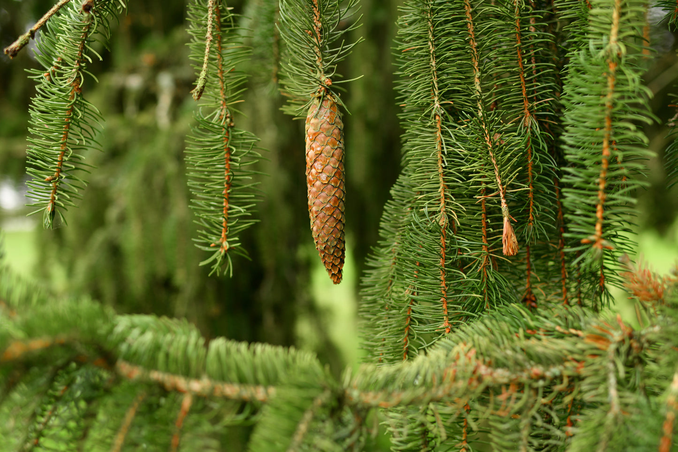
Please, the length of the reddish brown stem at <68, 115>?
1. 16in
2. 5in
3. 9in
2
